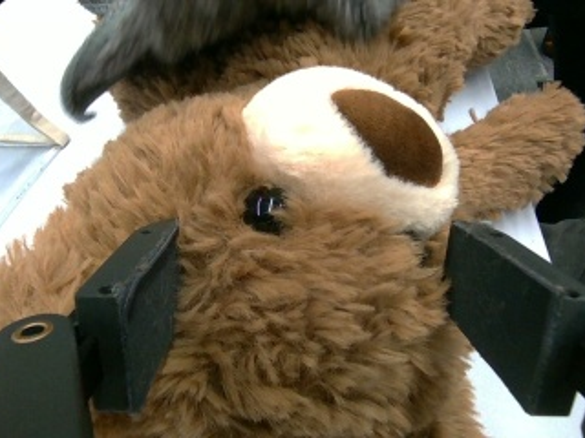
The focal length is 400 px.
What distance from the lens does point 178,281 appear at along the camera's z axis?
83mm

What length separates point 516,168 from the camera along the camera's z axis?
0.603 ft

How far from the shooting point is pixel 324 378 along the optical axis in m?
0.082

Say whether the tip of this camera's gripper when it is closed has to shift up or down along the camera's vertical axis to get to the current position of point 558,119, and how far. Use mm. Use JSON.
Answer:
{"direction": "up", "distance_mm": 55}

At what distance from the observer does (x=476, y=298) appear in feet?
0.279

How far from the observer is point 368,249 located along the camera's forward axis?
0.280 feet

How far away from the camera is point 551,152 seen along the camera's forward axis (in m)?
0.187

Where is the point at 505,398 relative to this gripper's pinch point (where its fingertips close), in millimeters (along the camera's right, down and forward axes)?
(76, 62, 40)

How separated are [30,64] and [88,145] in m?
0.150

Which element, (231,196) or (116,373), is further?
(231,196)

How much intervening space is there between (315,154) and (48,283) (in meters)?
0.067

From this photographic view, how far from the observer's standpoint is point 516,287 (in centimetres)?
7.2

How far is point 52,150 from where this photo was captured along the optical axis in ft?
0.880

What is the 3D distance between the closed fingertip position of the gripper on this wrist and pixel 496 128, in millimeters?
128

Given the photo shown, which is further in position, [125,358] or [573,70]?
[573,70]

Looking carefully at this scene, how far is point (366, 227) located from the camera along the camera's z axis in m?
0.085

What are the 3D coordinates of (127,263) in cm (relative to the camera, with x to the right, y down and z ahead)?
(-3.0, 0.8, 7.0)

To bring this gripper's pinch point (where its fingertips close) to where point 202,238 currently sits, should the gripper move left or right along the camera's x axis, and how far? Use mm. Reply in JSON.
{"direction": "left", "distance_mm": 26}

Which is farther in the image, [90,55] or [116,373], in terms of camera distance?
[90,55]

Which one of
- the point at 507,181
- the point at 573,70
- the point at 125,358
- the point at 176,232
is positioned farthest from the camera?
the point at 573,70

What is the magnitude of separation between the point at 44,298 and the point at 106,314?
32 millimetres

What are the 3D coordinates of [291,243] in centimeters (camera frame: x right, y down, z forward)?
(0.0, 0.5, 8.4)

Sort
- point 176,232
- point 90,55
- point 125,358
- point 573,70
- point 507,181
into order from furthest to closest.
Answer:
point 573,70 > point 507,181 > point 90,55 > point 176,232 > point 125,358

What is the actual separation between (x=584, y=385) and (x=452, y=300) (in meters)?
0.032

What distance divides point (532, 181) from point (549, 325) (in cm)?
14.6

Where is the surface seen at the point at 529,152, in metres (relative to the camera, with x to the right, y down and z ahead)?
(0.109, -0.031, 0.185)

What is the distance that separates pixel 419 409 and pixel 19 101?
0.274 metres
